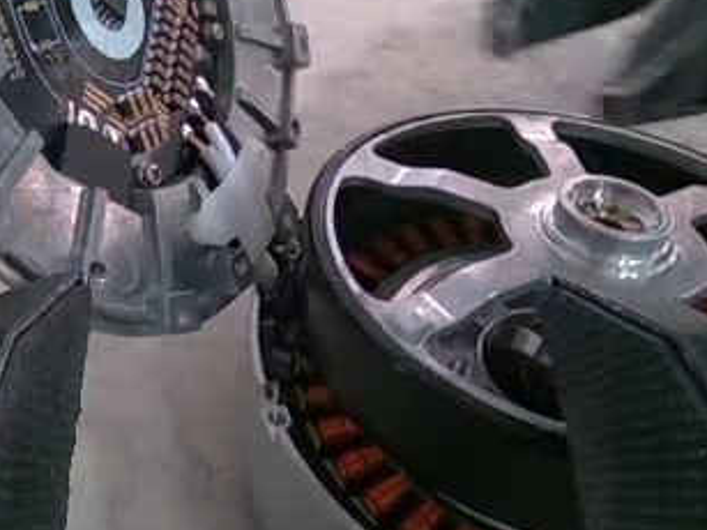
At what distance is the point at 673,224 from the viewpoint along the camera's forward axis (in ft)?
0.452

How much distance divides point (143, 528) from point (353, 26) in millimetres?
175

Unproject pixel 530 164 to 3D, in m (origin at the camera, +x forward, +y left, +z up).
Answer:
(0.158, -0.030, 0.017)

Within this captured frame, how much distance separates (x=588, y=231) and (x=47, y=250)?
0.253 ft

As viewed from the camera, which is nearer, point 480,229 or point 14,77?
point 14,77

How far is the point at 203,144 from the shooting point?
0.433ft

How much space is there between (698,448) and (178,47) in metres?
0.092

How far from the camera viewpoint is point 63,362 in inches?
3.88

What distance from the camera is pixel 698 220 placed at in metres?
0.142

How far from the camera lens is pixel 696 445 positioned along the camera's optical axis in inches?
2.95

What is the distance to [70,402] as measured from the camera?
10.1 centimetres

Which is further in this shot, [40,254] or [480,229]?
[480,229]

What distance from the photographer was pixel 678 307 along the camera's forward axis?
0.092m

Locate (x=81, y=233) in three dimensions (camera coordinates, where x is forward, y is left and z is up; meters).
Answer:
(0.104, 0.032, 0.004)

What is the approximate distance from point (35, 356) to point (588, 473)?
0.059 m

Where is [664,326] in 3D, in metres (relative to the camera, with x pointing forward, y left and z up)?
(0.086, -0.028, -0.006)

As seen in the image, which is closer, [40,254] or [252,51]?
[40,254]

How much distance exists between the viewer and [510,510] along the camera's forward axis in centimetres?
11.8

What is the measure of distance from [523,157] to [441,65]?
10.1 centimetres

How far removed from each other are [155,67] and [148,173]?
0.018 metres

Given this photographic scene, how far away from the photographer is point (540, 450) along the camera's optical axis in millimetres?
110
